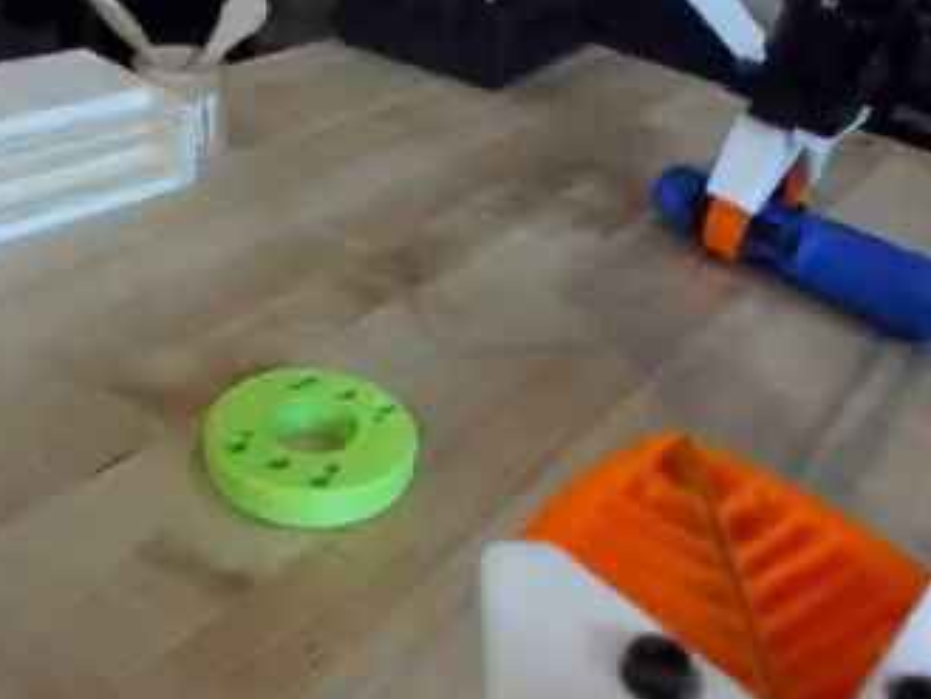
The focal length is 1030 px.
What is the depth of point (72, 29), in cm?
282.4
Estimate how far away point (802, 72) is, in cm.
56.5
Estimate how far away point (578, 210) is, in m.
0.700
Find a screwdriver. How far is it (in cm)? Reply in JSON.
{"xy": [884, 284], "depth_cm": 60.1}
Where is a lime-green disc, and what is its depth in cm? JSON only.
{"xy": [307, 428], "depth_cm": 45.3}
